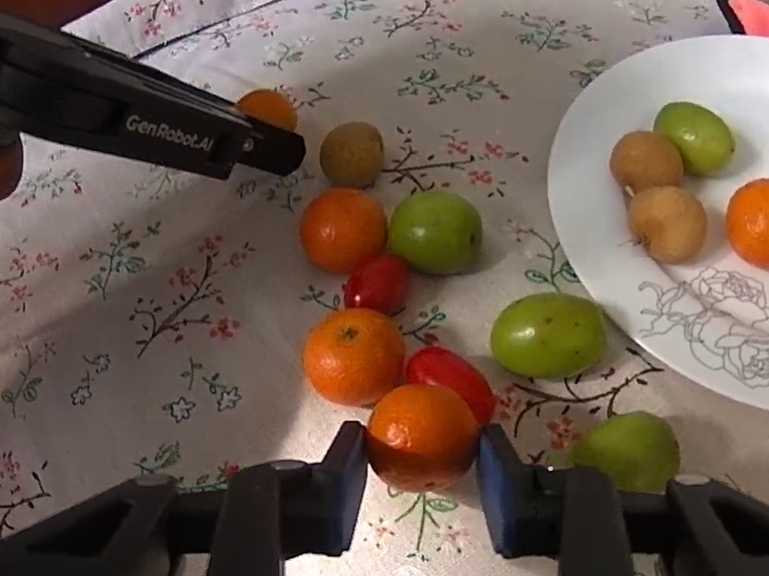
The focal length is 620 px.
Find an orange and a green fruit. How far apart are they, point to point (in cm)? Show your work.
Orange: pixel (424, 429), depth ≈ 12.9 cm
Green fruit: pixel (549, 335), depth ≈ 18.4 cm
Difference in the image plane ≈ 4.2 cm
Depth difference = 18.4 - 12.9 = 5.5 cm
Distance = √(difference in the image plane² + depth difference²) = √(4.2² + 5.5²) = 6.9 cm
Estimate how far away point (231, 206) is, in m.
0.26
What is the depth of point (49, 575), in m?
0.06
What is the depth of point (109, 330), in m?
0.23
